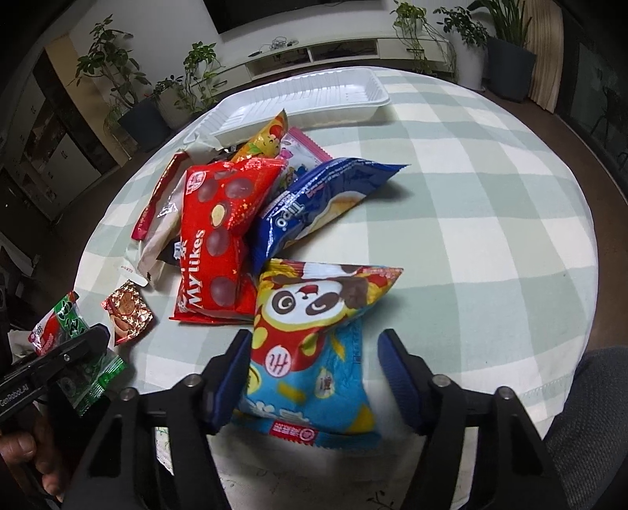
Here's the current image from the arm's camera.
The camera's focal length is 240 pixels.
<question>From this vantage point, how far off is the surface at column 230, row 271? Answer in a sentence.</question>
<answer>The distance between the lens and the surface at column 230, row 271 is 12.6 centimetres.</answer>
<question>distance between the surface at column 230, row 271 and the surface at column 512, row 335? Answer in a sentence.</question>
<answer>Measured point to point, the surface at column 230, row 271 and the surface at column 512, row 335 are 16.9 centimetres apart.</answer>
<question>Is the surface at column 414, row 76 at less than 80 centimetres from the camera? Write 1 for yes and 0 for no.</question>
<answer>1</answer>
